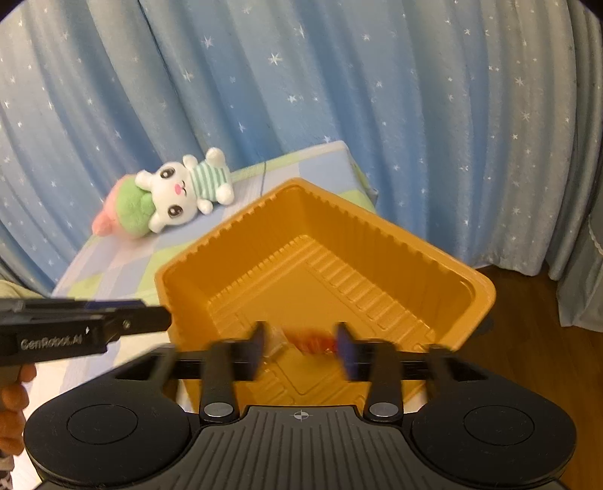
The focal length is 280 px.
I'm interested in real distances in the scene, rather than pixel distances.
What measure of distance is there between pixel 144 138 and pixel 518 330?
1.44 m

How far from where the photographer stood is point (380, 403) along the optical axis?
0.06m

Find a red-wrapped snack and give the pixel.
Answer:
(313, 343)

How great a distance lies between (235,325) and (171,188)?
309 millimetres

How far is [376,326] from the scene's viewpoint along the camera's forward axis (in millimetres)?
243

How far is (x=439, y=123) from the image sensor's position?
58.8cm

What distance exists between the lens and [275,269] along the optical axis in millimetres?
336

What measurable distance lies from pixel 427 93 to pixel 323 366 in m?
0.67

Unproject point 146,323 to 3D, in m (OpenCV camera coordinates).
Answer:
(-0.092, 0.038, 0.148)

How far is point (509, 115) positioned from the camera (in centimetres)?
59.7

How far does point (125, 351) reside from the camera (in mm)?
322

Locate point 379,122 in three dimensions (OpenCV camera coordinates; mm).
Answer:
(205, -358, 649)

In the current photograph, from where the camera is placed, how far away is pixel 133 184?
1.579ft

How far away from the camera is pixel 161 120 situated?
53.8cm

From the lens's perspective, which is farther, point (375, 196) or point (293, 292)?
point (375, 196)

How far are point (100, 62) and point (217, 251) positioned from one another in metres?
0.71

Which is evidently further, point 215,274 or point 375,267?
point 215,274

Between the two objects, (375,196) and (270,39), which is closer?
(270,39)
